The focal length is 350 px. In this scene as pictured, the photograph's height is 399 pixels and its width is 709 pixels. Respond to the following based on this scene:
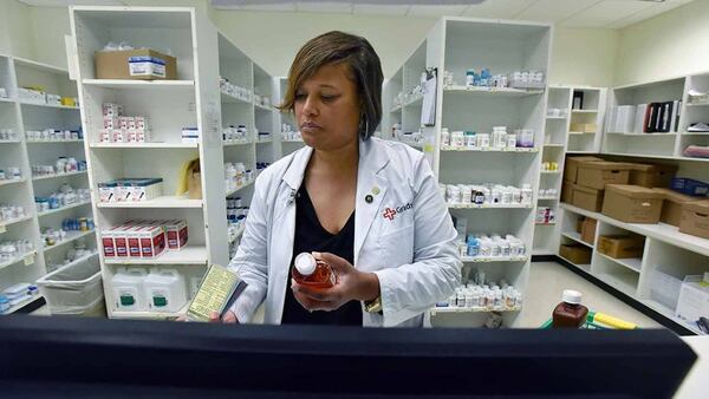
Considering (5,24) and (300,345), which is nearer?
(300,345)

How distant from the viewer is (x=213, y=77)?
246cm

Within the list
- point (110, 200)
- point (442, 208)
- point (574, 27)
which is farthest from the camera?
point (574, 27)

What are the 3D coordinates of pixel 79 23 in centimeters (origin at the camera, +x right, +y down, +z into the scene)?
(-169, -109, 213)

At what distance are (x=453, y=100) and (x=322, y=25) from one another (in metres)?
3.26

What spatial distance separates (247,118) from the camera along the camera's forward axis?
359cm

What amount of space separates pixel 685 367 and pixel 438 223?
717mm

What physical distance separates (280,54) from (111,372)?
5426 mm

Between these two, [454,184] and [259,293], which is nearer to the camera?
[259,293]

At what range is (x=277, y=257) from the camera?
1.02 m

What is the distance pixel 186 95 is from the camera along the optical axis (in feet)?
8.10

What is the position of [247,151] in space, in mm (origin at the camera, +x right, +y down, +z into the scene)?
(-1133, -507, 3664)

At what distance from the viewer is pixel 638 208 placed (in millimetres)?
3559

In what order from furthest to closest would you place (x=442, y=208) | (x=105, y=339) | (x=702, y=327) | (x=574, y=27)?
1. (x=574, y=27)
2. (x=702, y=327)
3. (x=442, y=208)
4. (x=105, y=339)

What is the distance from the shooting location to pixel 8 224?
3.46m

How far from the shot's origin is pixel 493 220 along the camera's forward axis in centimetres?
293

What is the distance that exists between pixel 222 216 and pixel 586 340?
2.69 m

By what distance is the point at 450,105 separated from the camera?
2.73 m

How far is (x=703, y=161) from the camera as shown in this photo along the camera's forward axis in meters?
3.34

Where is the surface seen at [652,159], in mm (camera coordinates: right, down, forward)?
(3616, -480, 4191)

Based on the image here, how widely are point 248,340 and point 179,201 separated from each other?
2.36 meters

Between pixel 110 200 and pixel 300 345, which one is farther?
pixel 110 200

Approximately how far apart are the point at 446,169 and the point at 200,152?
1.84 meters
